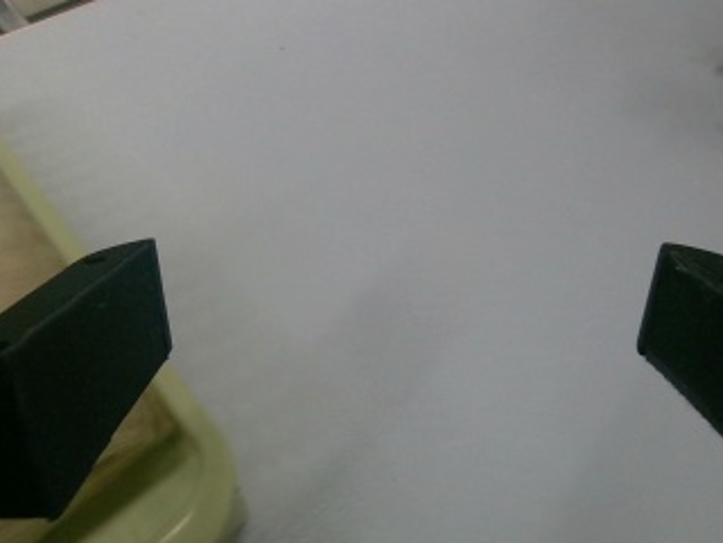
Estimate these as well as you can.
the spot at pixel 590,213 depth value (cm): 26.3
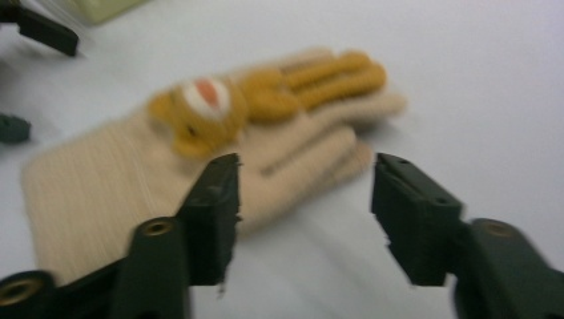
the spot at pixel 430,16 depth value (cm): 25.1
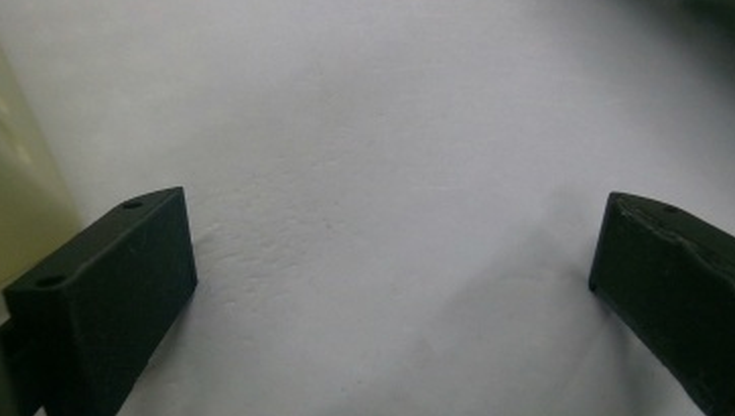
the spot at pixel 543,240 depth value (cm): 10.5
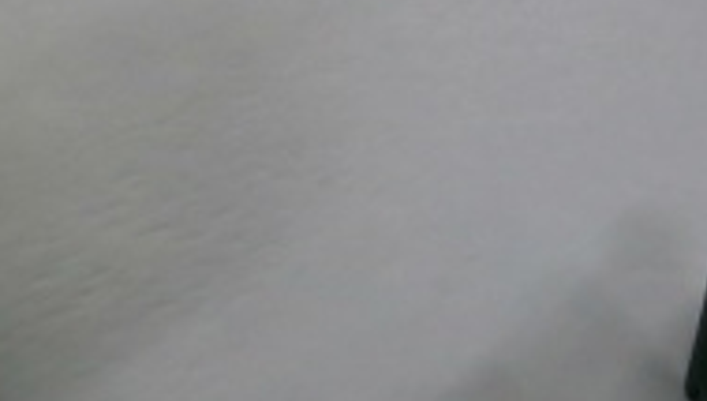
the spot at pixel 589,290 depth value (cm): 10.9
